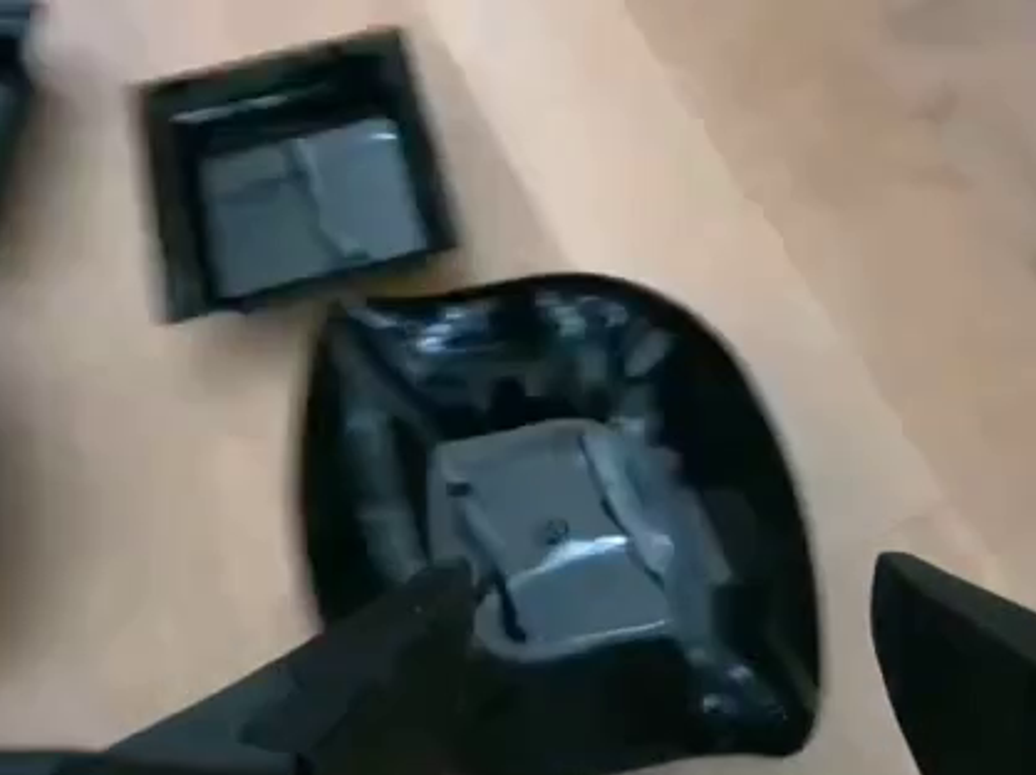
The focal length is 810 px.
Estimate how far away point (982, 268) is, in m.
0.185
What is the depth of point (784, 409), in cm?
17.3
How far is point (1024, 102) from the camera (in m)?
0.201
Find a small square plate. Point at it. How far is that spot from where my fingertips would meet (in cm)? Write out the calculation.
Where the fingertips would meet: at (665, 589), depth ≈ 10.9 cm
Small square plate: at (296, 191), depth ≈ 18.7 cm
Ahead = object depth - fingertip depth = 18.7 - 10.9 = 7.8 cm
Right of the fingertips ≈ -7.8 cm
Down from the fingertips ≈ -7.9 cm
Straight-line distance = √(ahead² + right² + down²) = √(7.8² + (-7.8)² + (-7.9)²) = 13.6 cm
